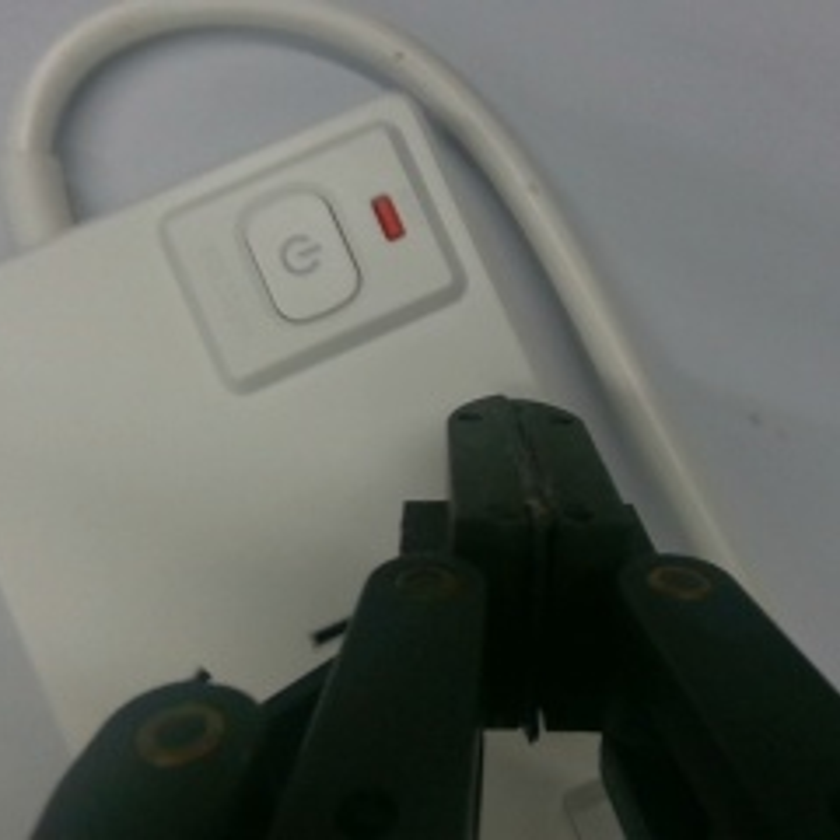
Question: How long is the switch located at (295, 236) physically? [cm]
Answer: That's around 1.8 cm.

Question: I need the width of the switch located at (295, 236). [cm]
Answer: It's about 1.2 cm across.

